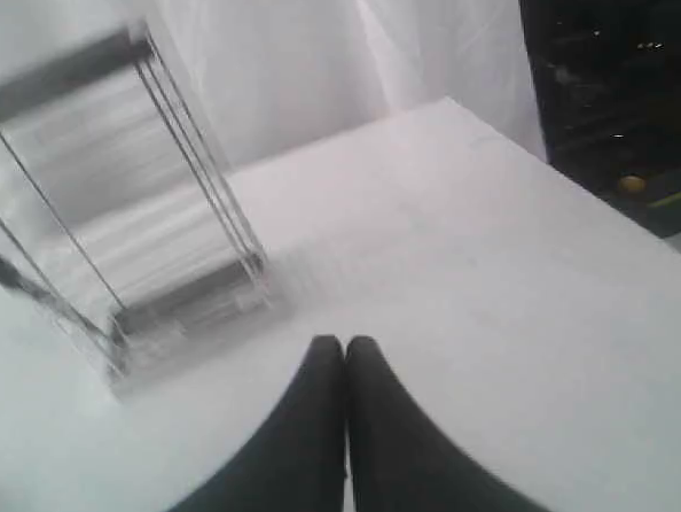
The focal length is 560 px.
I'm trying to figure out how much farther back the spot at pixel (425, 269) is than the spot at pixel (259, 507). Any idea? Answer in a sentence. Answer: Depth-wise, the spot at pixel (425, 269) exceeds the spot at pixel (259, 507) by 395mm.
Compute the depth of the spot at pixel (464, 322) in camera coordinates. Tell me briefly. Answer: The scene depth at the spot at pixel (464, 322) is 395mm.
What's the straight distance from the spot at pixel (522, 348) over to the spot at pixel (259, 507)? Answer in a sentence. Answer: Taking depth into account, the spot at pixel (522, 348) and the spot at pixel (259, 507) are 323mm apart.
